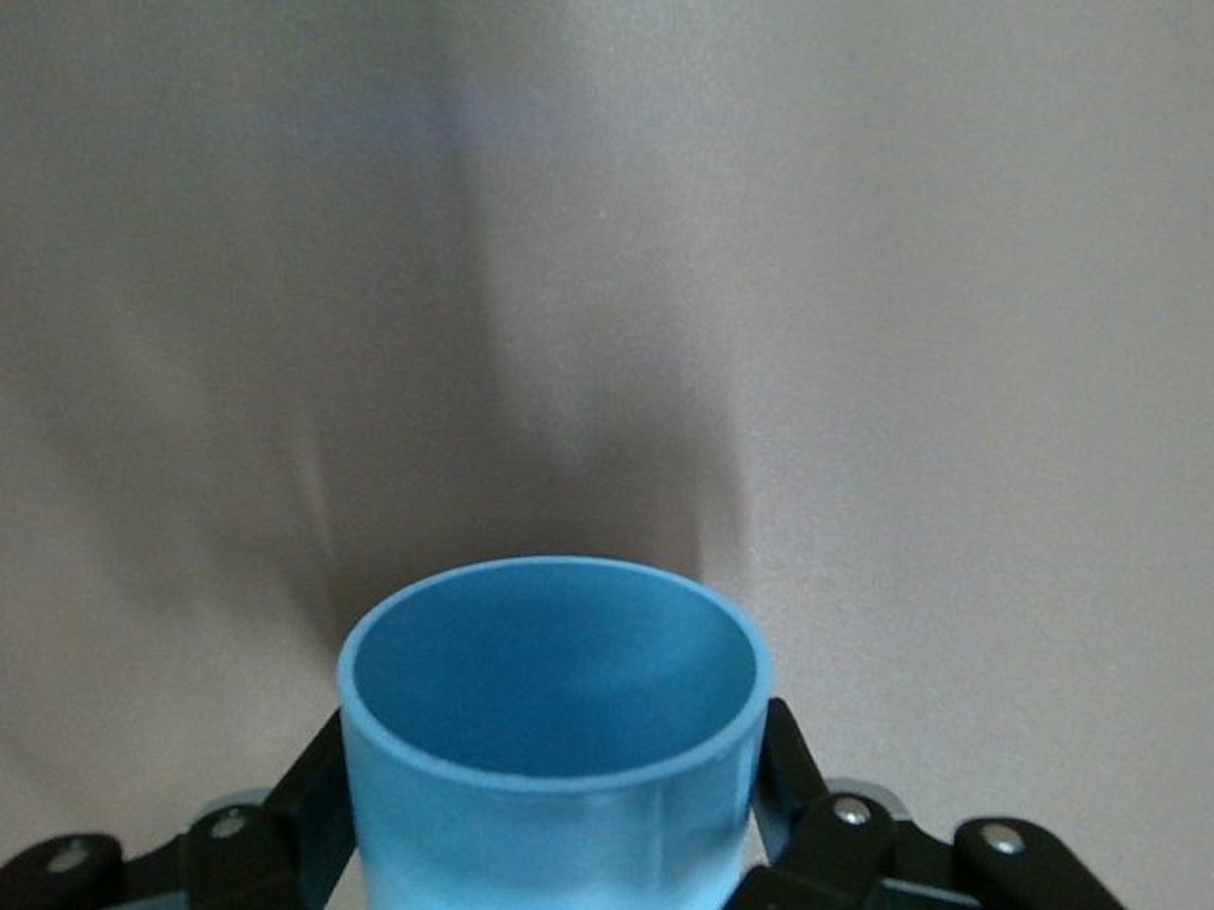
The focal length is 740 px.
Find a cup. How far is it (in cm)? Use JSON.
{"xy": [554, 715], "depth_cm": 17.2}
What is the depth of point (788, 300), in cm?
16.8
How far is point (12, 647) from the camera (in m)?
0.163
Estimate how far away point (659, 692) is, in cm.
16.4
